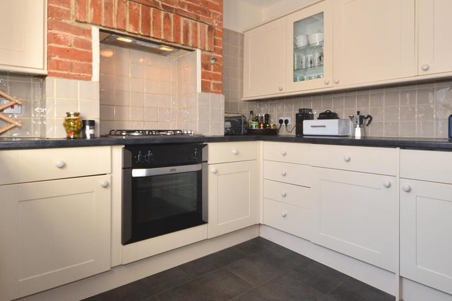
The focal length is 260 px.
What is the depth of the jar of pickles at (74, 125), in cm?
151.2
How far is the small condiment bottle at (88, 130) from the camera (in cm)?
157.9
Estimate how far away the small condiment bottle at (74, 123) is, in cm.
151.2
